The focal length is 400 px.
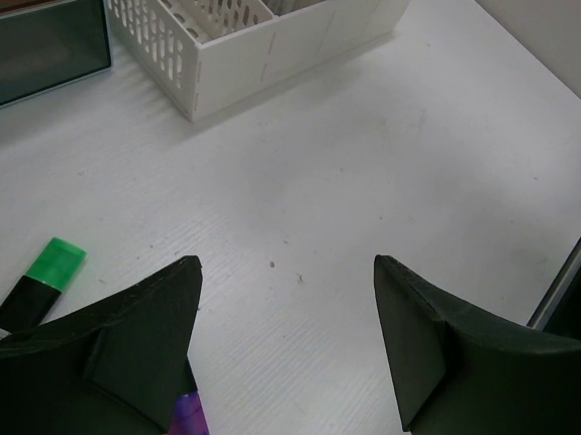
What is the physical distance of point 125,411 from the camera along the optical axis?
87mm

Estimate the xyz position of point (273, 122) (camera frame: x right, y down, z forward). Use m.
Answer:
(-0.017, -0.096, 0.401)

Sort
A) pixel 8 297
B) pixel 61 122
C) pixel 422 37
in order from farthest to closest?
pixel 422 37, pixel 61 122, pixel 8 297

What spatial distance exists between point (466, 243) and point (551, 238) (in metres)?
0.124

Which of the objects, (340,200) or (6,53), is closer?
(6,53)

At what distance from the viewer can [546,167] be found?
0.499 metres

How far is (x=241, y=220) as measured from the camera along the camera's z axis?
0.345 metres

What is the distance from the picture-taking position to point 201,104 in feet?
1.172

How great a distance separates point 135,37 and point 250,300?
259 mm

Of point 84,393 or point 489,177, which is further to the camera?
point 489,177

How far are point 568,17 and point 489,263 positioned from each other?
1.370ft

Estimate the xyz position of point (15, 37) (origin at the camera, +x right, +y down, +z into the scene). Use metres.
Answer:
(-0.197, -0.129, 0.286)

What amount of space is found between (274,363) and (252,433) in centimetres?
5.0

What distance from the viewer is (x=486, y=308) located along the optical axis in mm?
378

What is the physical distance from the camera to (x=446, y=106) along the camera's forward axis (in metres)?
0.491

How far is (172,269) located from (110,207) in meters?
0.222

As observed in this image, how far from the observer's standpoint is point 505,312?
1.255 ft

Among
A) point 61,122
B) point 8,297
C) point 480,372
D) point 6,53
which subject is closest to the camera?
point 480,372

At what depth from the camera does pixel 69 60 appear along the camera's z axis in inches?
13.04

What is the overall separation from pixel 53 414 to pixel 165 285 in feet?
0.167

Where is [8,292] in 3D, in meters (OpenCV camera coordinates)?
(-0.193, 0.051, 0.272)

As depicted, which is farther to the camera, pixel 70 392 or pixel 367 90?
pixel 367 90

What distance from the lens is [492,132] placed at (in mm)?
496
